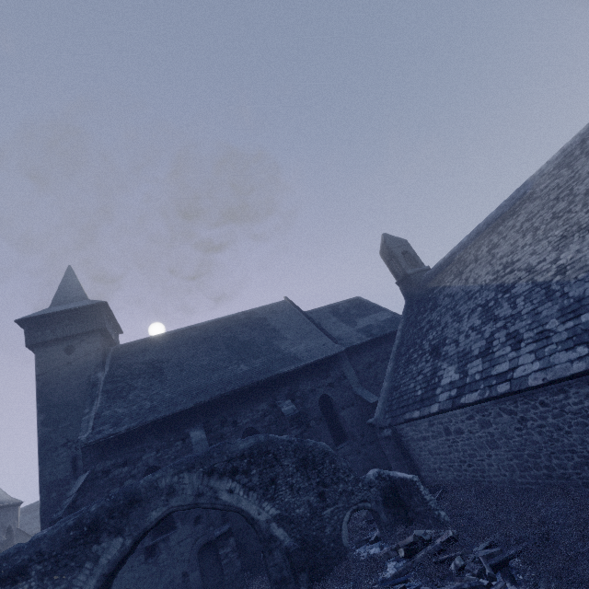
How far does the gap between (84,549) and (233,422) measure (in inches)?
270

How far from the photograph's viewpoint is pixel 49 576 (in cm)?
774

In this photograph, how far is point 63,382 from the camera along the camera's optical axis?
15.7 metres

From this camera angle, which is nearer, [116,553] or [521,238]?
[116,553]

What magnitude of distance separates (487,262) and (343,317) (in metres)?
11.1

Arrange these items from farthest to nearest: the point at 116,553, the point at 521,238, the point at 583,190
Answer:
the point at 521,238
the point at 583,190
the point at 116,553

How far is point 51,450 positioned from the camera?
1406 centimetres

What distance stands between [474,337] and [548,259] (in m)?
3.32

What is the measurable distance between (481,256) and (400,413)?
302 inches

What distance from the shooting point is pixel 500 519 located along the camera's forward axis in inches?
292

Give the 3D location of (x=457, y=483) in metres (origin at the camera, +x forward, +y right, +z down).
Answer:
(10.74, 5.96, 6.90)

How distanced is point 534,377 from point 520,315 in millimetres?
2228

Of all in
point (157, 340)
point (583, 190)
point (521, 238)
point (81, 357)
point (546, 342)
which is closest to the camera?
point (546, 342)

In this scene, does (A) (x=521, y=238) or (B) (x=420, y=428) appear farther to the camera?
(B) (x=420, y=428)

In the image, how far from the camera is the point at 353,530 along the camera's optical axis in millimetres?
10852

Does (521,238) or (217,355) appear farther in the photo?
(217,355)

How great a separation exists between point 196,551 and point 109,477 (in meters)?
4.63

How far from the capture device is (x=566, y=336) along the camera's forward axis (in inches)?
283

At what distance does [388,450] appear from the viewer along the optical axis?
1357 centimetres

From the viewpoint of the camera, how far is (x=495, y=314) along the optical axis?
10.0 m

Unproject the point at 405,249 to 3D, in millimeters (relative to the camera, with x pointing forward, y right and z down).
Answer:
(19109, 7196, -2896)

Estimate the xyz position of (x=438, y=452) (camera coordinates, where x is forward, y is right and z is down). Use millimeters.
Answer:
(11258, 5506, 6033)

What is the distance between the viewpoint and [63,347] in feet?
54.3
